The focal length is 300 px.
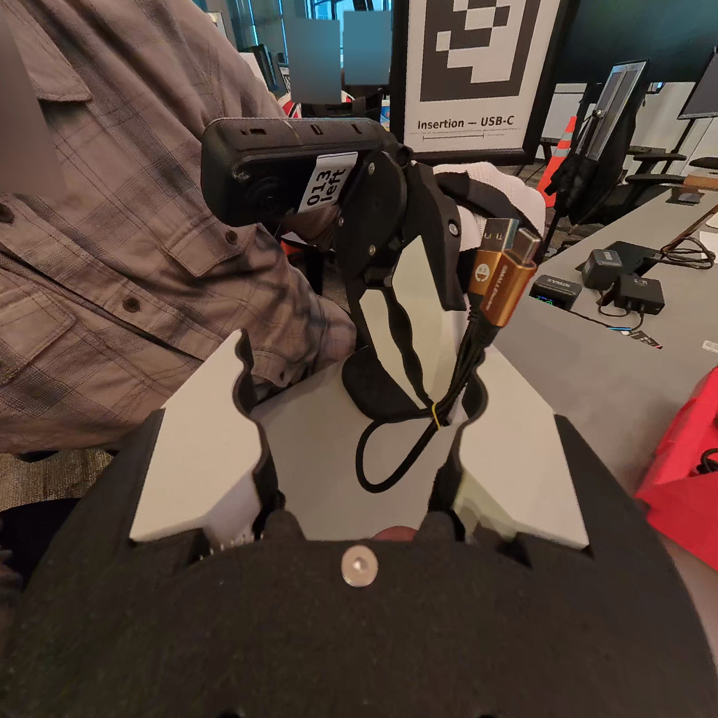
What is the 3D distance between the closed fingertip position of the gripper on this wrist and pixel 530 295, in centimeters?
56.3

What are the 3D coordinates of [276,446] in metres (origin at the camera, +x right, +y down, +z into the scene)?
(-0.091, 0.097, 0.335)

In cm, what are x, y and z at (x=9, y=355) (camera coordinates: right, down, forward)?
(-24.2, -0.2, 20.9)

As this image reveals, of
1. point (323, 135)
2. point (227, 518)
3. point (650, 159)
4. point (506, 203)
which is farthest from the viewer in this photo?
point (650, 159)

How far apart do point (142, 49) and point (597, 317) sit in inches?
28.64

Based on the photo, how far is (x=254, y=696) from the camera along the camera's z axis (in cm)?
3.7

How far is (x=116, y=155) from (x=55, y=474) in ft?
4.74

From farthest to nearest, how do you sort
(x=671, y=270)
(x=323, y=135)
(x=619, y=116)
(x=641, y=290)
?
(x=619, y=116) → (x=671, y=270) → (x=641, y=290) → (x=323, y=135)

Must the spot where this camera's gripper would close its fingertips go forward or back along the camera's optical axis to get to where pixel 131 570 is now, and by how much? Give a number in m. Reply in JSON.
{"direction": "back", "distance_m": 0.100}

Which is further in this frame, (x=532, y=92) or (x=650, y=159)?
(x=650, y=159)

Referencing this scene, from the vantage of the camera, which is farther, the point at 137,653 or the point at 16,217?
the point at 16,217

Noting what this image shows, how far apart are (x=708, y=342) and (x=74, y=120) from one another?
0.86 m

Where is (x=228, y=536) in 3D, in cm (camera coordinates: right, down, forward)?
(-2.8, 3.8, 6.5)

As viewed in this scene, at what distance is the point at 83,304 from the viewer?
0.770 feet

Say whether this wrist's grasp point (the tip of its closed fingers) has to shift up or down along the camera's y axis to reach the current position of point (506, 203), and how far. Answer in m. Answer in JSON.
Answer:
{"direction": "up", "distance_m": 0.073}

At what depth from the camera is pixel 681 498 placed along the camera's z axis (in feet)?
0.73

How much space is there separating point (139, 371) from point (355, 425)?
0.717ft

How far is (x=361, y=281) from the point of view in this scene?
0.621ft

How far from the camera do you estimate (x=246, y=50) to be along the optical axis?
2891 mm

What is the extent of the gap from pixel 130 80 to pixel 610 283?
805 mm

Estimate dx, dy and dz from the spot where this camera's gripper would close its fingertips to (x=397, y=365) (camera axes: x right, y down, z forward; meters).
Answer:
(0.021, 0.018, 0.012)

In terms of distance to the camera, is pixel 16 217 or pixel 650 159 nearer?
pixel 16 217

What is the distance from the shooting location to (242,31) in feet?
13.46

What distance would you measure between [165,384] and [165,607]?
283 millimetres

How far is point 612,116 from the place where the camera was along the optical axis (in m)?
1.21

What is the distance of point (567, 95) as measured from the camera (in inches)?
141.89

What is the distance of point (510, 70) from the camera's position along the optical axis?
448mm
